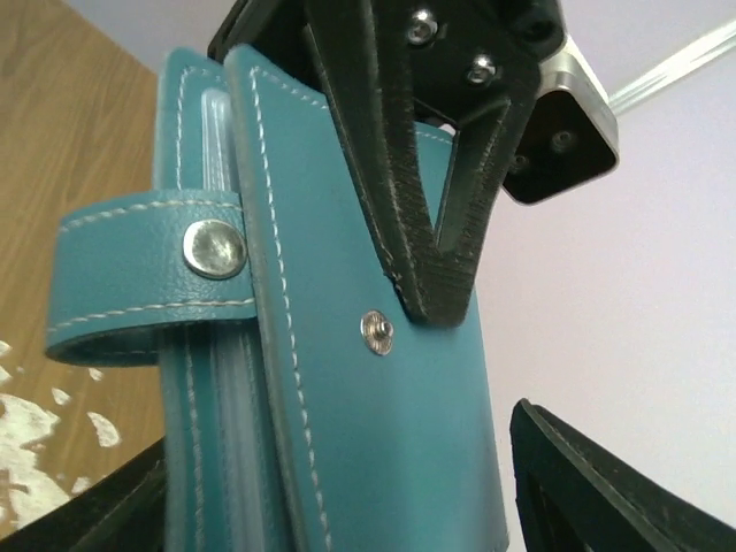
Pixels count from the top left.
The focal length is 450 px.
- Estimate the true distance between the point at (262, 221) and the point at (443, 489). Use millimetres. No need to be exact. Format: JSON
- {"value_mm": 60}
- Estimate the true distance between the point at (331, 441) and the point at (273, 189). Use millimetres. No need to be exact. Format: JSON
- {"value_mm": 40}
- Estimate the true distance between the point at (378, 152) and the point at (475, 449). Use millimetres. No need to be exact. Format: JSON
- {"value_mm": 66}
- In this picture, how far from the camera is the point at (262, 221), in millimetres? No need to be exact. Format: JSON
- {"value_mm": 69}
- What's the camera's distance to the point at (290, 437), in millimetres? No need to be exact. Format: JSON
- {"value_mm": 63}
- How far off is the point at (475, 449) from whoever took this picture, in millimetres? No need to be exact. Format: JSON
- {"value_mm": 98}
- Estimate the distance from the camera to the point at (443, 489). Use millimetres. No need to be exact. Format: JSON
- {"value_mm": 86}
